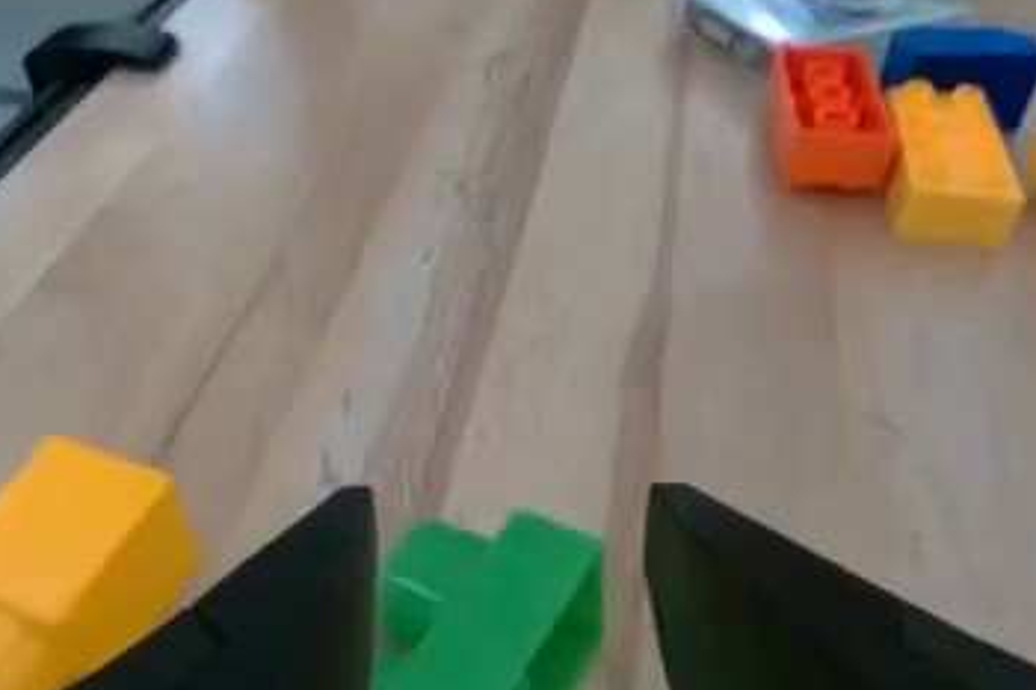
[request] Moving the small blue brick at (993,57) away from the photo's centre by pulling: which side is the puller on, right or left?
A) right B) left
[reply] A) right
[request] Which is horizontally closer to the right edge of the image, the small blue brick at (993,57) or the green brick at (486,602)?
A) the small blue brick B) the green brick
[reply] A) the small blue brick
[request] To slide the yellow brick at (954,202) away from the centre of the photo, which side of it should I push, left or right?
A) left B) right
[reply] A) left
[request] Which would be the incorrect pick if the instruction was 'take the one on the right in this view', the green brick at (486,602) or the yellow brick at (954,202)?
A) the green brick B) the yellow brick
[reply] A) the green brick
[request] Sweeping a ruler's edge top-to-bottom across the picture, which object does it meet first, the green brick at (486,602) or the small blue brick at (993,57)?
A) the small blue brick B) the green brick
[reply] A) the small blue brick
